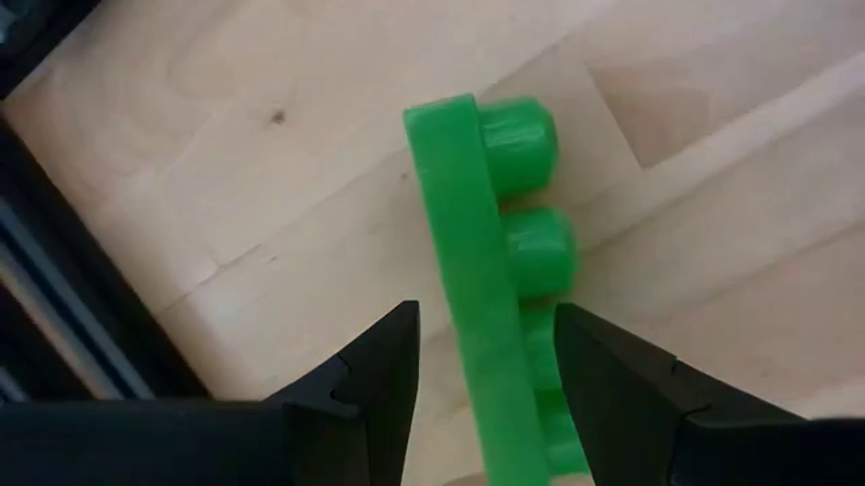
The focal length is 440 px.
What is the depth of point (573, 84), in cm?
13.6
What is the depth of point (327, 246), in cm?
16.5
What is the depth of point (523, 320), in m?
0.128
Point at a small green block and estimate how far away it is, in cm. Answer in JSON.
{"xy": [484, 147], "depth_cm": 11.7}
